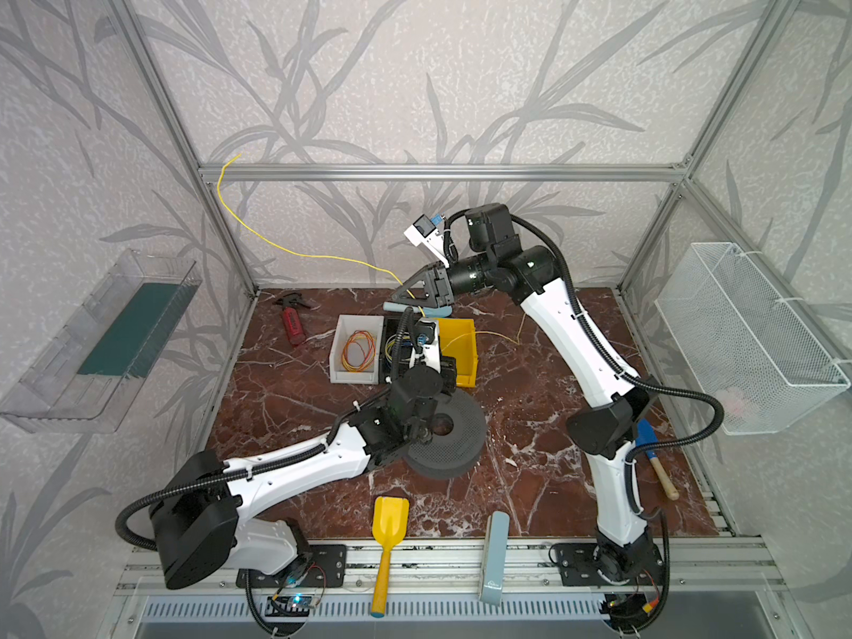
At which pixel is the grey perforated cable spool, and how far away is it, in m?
(465, 442), 0.847 m
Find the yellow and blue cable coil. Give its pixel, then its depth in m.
(407, 345), 1.081 m
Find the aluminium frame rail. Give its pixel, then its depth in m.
(661, 174), 0.972 m
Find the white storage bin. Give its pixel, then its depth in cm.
(357, 349), 101.5 cm
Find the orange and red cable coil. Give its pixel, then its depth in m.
(358, 353), 1.013 m
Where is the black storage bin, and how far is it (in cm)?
(390, 326), 104.3 cm
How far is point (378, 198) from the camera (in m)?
1.049
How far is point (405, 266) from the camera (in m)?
1.224
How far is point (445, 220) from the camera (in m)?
0.640
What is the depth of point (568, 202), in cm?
106.6
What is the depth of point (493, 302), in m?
1.210
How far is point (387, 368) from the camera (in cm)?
103.7
